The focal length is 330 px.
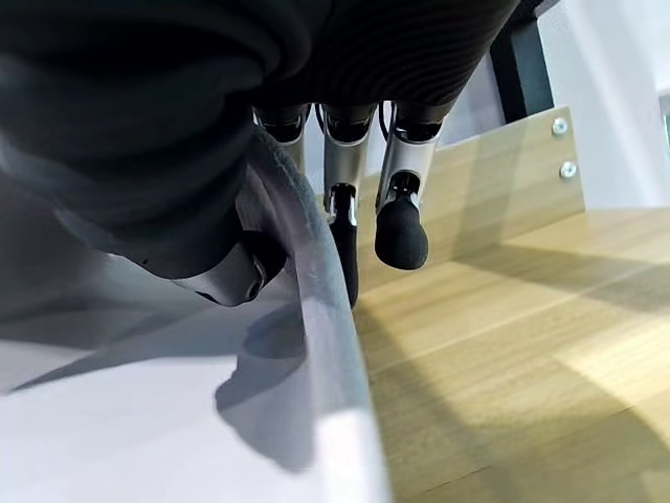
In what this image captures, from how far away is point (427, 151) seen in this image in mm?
127

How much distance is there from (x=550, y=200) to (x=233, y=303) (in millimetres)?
518

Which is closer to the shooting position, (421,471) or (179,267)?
(179,267)

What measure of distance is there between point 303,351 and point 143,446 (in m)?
0.06

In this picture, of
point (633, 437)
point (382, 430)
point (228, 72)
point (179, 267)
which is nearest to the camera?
point (228, 72)

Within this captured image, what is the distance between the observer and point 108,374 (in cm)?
13.5

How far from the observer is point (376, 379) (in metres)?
0.20

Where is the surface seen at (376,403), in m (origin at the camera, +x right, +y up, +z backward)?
(0.031, -0.074, -0.179)

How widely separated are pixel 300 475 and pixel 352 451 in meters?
0.03

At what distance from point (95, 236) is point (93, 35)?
1.43 inches

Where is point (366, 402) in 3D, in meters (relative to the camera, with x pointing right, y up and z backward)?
(0.010, -0.027, -0.066)

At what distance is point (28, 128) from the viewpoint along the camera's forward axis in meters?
0.04

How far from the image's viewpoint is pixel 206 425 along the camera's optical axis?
10.5 centimetres

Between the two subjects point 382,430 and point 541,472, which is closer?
point 541,472

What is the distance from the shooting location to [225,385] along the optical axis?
0.12 m

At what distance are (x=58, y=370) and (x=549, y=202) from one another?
56.0 cm

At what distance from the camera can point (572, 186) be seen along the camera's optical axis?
47.4cm

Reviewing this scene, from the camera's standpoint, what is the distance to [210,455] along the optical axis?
10.4 centimetres

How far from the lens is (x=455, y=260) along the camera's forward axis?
0.44 meters

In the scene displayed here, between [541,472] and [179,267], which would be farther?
[541,472]

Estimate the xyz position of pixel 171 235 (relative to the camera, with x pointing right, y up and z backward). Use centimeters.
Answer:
(-3.0, 0.7, -6.7)

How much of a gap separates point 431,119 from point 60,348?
18.6cm

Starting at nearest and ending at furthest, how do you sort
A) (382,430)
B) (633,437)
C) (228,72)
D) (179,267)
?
(228,72)
(179,267)
(633,437)
(382,430)
